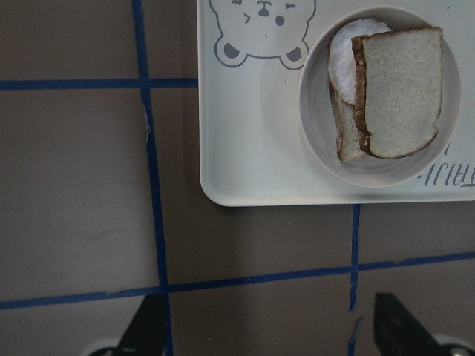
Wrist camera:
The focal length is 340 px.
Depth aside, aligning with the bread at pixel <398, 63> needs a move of 15.6 cm to the right and 15.8 cm up.
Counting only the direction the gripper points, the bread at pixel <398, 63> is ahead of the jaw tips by 22.1 cm.
